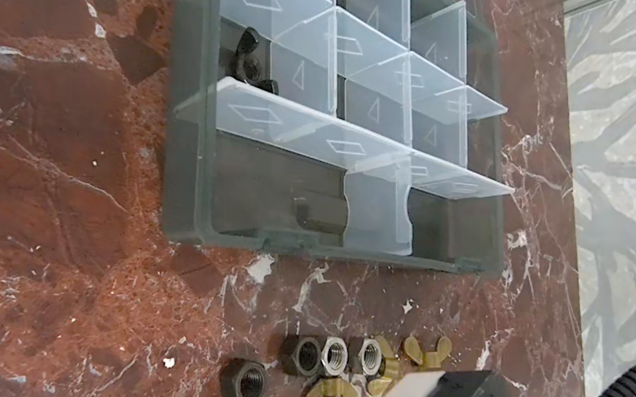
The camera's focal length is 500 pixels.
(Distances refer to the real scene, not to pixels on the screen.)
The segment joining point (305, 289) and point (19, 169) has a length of 7.2 inches.
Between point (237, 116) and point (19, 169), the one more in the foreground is point (19, 169).
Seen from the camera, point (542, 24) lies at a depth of 27.5 inches.
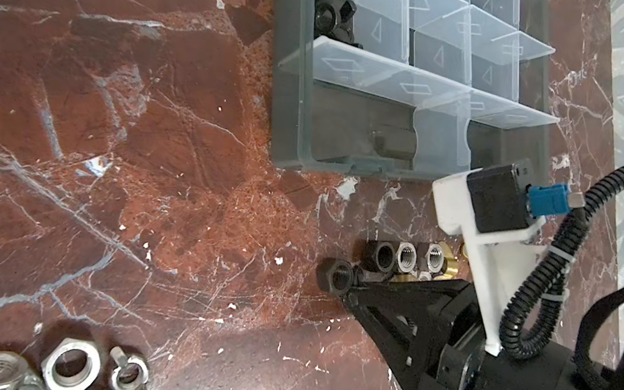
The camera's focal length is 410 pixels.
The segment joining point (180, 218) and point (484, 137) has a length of 12.9 inches.
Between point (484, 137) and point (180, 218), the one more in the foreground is point (180, 218).
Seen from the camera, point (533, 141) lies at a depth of 16.4 inches.
